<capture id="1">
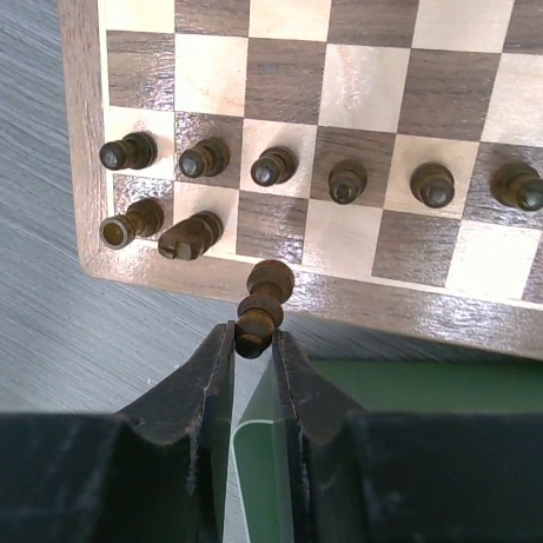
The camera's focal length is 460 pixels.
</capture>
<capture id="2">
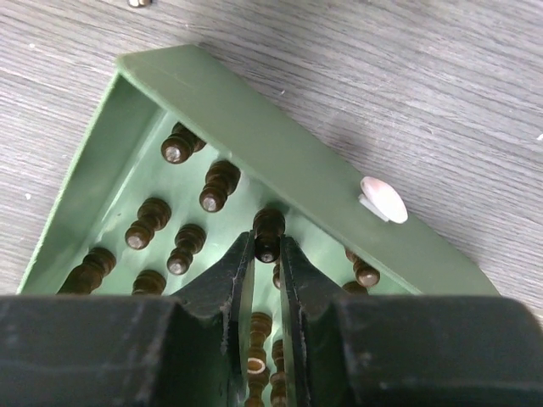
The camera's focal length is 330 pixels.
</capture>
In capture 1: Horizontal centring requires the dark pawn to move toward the right.
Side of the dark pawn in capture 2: left.
